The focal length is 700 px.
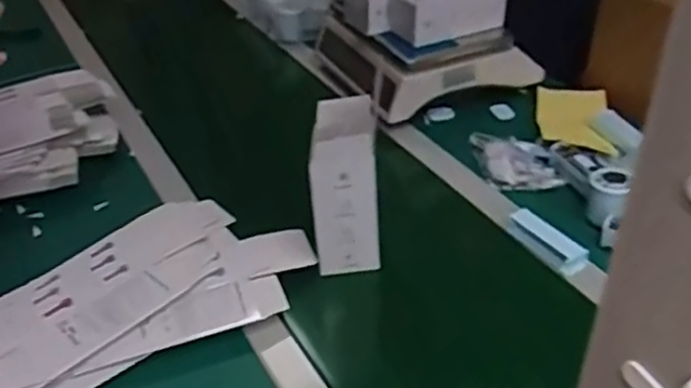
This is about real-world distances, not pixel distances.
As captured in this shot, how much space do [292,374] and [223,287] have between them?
0.122 m

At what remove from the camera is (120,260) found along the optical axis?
80.8 centimetres

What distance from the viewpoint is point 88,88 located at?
1.016m

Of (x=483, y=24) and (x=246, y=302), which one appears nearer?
(x=246, y=302)

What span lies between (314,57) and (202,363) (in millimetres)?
686

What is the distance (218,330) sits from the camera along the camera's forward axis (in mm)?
736

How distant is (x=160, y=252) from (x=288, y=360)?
19.8 cm

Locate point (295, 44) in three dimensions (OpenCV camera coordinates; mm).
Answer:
(-92, -276, 1288)

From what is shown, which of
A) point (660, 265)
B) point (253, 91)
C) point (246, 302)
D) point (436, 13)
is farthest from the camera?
point (253, 91)

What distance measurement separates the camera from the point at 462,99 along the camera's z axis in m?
1.097

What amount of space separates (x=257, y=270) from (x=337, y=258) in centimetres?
9.2

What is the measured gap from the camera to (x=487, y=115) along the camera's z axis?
1100 millimetres

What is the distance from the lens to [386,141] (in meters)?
1.088

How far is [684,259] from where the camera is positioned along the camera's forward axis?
20.0 centimetres

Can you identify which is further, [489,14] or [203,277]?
[489,14]

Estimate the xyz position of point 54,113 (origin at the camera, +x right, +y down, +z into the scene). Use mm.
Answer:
(-386, -106, 927)

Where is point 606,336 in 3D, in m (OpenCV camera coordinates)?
(0.087, 0.047, 0.232)

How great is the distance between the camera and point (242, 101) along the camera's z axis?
5.018 ft

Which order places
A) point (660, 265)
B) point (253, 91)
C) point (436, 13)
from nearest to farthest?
1. point (660, 265)
2. point (436, 13)
3. point (253, 91)

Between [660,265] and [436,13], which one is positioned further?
[436,13]

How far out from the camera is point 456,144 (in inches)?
43.99

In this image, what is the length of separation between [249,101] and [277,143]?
0.120m

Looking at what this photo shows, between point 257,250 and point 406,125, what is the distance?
13.84 inches
